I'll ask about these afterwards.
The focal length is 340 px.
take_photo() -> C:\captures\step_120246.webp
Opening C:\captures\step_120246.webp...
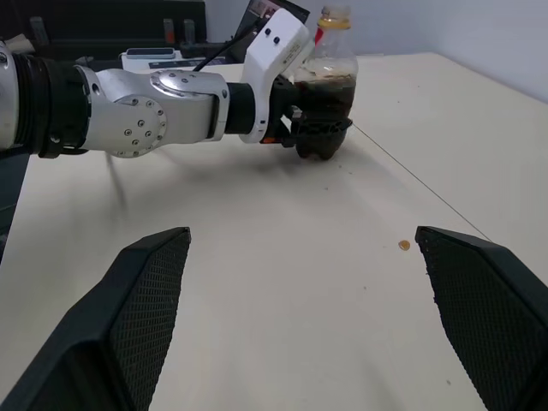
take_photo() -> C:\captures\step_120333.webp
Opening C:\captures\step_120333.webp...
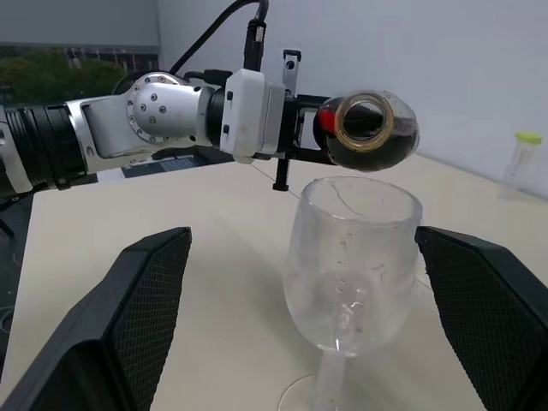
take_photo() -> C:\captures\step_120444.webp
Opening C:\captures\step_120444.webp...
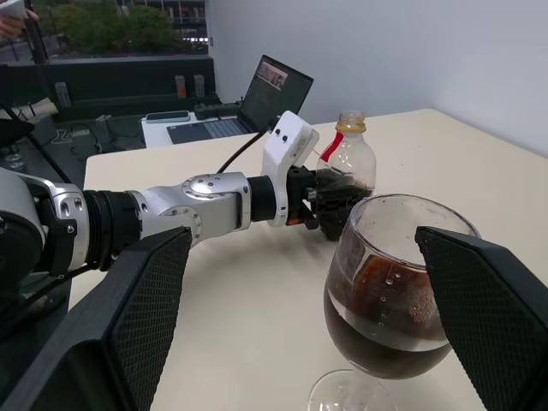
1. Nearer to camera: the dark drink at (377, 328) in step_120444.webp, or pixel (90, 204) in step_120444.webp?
the dark drink at (377, 328) in step_120444.webp
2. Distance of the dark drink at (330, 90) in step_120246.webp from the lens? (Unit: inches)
13.3 inches
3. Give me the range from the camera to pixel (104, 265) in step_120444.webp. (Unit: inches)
10.8 inches
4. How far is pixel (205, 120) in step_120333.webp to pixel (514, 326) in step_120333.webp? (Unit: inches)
9.3 inches
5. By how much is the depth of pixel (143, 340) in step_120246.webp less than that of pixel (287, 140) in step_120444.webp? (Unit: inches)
10.8 inches
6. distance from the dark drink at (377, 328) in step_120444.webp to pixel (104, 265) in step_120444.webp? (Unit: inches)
8.6 inches
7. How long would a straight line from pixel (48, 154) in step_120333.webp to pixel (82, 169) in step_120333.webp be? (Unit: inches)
1.1 inches
